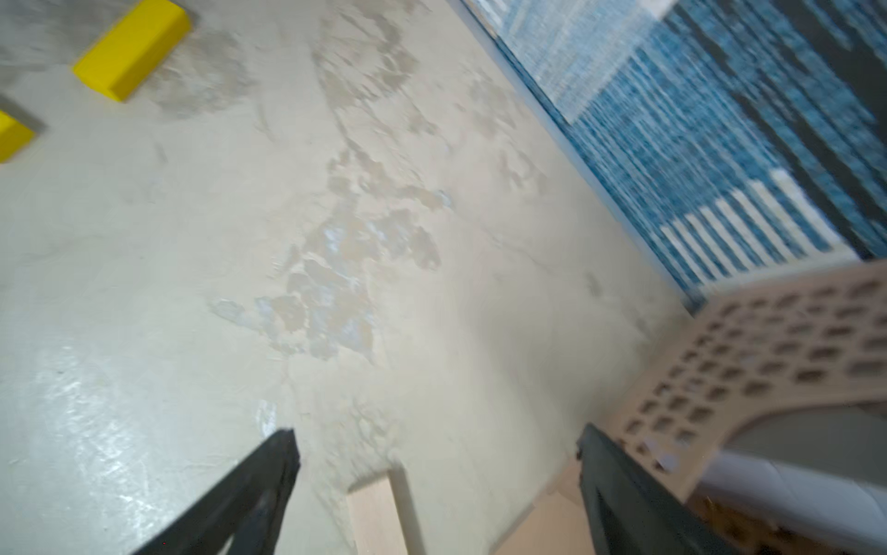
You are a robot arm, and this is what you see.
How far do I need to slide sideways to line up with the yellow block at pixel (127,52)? Probably 0.250 metres to the left.
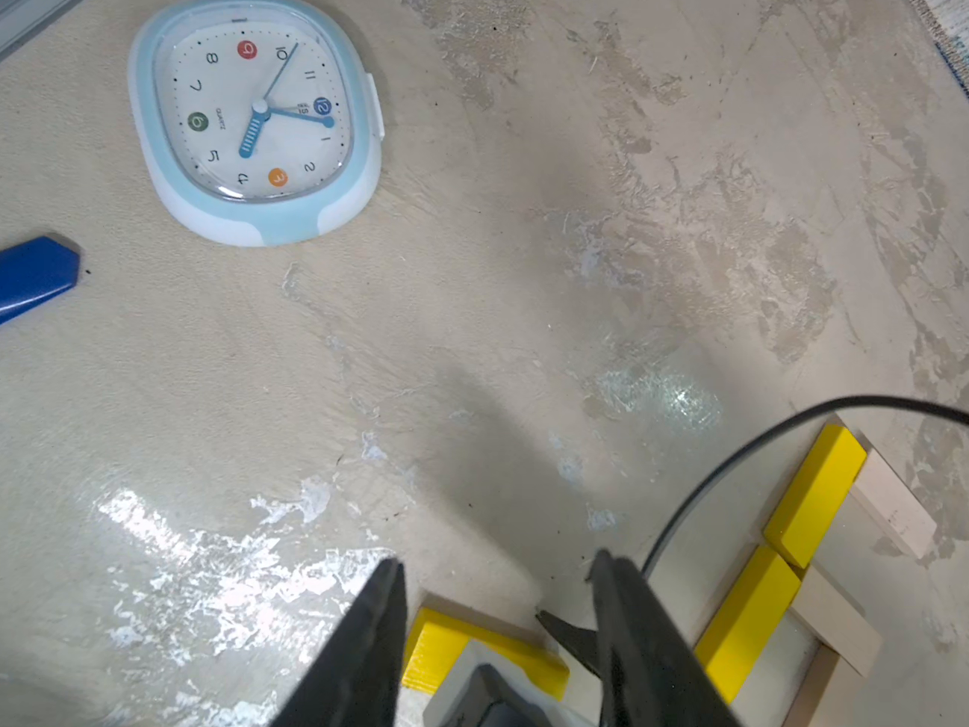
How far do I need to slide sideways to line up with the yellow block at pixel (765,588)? Probably 0.162 metres to the right.
